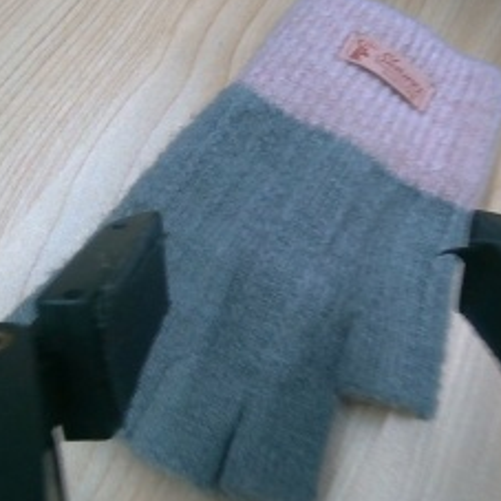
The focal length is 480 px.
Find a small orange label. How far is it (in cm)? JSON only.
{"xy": [365, 51], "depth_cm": 14.6}
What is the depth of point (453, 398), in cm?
15.2
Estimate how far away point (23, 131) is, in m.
0.168
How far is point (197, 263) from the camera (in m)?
0.137
